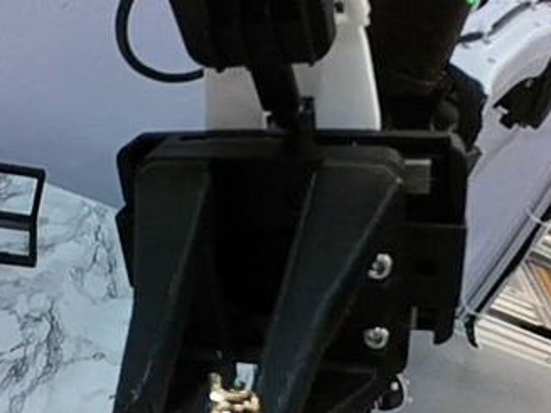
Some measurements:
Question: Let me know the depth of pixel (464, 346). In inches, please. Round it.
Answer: 31 inches

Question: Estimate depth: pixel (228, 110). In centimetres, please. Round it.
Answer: 17 centimetres

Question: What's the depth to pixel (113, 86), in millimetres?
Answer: 708 millimetres

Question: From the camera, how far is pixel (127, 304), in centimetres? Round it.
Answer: 57 centimetres

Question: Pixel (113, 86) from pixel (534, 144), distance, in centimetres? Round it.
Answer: 56 centimetres

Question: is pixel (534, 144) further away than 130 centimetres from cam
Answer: nope

